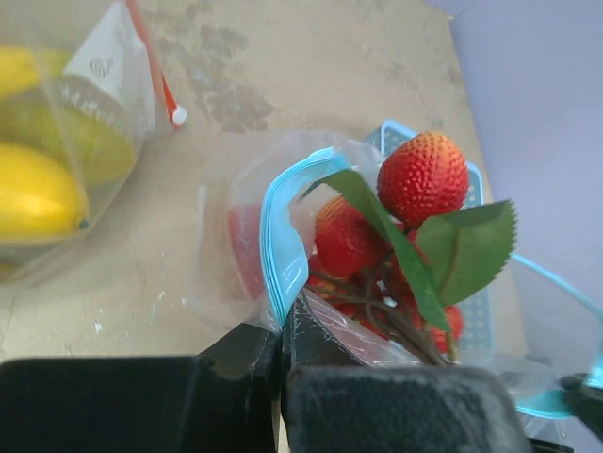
Compute the depth of the spot at (203, 71) in camera coordinates.
The spot at (203, 71) sits about 0.392 meters away.
For this image, determine the depth of the spot at (387, 286).
Looks like 0.165 meters.
Which is closer: the spot at (189, 342), the spot at (22, 330)?
The spot at (22, 330) is nearer.
Which sits in front relative to the camera, the spot at (202, 251) or the spot at (293, 255)?
The closer one is the spot at (293, 255).
